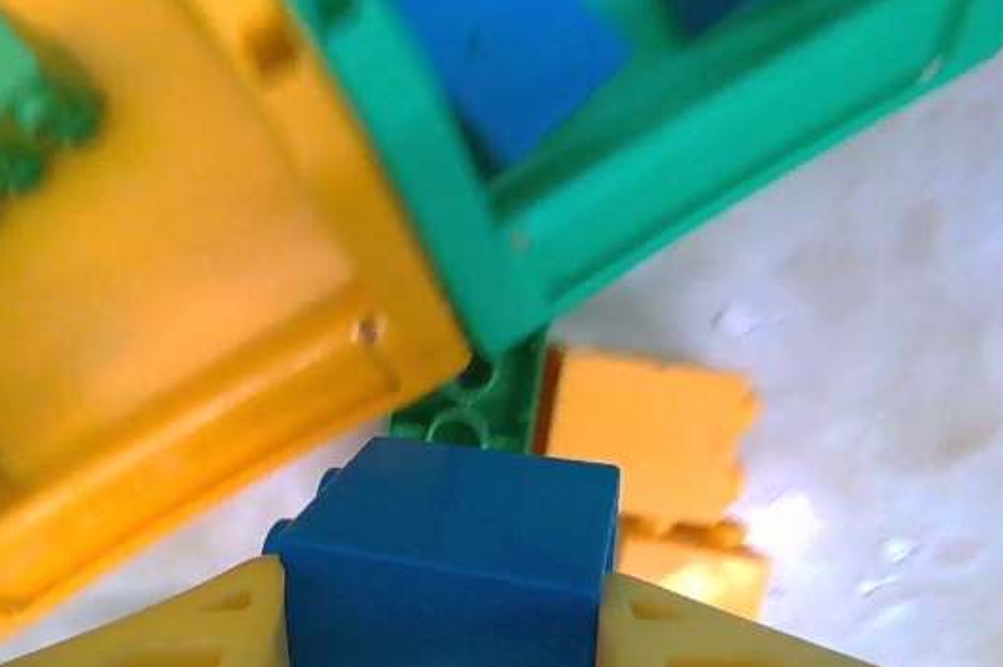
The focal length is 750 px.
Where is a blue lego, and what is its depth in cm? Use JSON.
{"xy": [446, 567], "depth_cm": 8.0}
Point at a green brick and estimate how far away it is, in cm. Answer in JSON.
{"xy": [484, 408], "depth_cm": 16.2}
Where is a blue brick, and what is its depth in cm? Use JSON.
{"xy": [518, 48], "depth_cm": 13.9}
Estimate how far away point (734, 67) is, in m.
0.139
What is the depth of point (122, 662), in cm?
7.0
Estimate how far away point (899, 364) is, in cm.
18.3
